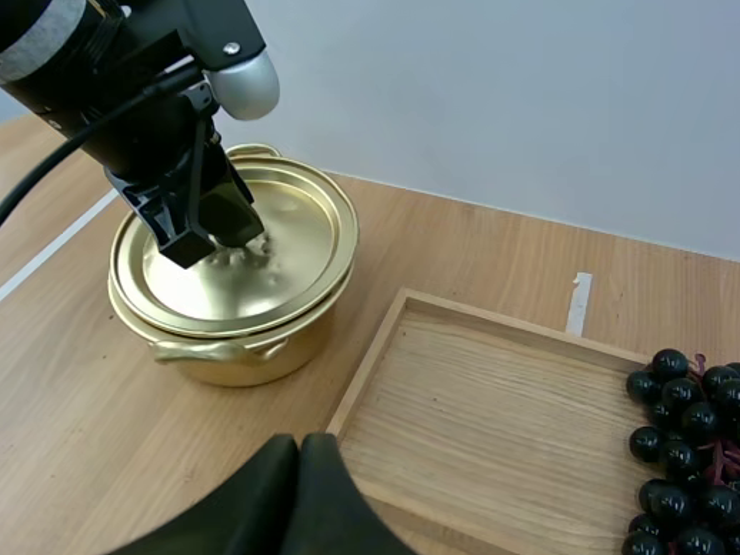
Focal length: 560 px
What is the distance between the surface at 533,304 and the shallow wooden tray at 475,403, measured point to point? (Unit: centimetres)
11.2

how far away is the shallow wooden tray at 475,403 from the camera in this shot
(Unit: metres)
0.360

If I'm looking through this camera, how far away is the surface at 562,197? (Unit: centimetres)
48.5

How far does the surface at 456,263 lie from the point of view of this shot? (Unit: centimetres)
46.8

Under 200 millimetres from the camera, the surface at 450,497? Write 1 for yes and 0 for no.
0

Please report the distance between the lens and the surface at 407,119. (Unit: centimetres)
49.0

